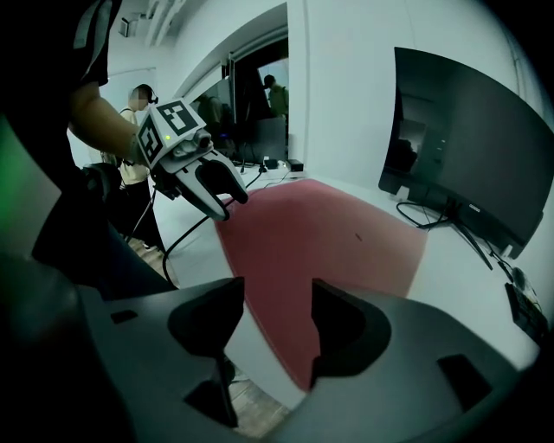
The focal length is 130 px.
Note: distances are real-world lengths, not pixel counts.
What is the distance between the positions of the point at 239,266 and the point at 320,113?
0.687 m

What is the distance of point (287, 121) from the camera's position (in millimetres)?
606

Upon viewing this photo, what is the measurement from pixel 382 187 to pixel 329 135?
1.084ft

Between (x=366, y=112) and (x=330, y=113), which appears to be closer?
(x=366, y=112)

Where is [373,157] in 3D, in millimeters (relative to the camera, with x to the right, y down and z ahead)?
(403, -248, 445)

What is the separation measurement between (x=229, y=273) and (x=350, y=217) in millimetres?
288

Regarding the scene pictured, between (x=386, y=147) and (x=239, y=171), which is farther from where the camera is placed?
(x=239, y=171)

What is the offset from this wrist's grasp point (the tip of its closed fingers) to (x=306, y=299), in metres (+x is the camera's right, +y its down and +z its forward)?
(0.046, 0.054, 0.044)

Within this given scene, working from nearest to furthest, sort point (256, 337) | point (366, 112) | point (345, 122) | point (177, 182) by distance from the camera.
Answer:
point (256, 337), point (177, 182), point (366, 112), point (345, 122)

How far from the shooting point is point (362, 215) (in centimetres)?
30.0

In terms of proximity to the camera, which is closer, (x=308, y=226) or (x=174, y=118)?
(x=174, y=118)

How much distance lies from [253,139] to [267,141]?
114mm

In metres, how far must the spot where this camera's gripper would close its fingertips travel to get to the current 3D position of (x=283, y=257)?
0.105

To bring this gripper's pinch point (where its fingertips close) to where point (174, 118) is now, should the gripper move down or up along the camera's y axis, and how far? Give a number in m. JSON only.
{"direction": "up", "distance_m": 0.186}

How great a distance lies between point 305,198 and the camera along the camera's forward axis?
0.381 m

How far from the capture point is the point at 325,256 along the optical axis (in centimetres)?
20.6

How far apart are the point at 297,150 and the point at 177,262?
0.694 m

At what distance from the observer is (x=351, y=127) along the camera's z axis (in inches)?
17.65

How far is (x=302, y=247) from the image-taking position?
8.90 inches

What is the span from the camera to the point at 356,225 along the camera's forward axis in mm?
269

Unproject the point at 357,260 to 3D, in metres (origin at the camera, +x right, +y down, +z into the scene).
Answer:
(0.137, 0.073, 0.195)

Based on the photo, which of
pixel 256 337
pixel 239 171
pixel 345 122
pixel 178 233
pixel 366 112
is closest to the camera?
pixel 256 337

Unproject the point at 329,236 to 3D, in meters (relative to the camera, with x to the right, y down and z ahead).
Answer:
(0.103, 0.038, 0.245)

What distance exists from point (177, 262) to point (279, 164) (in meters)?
0.530

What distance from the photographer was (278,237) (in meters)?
0.248

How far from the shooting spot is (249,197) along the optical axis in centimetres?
39.5

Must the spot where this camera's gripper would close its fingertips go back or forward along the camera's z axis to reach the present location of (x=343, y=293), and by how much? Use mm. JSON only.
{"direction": "back", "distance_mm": 42}
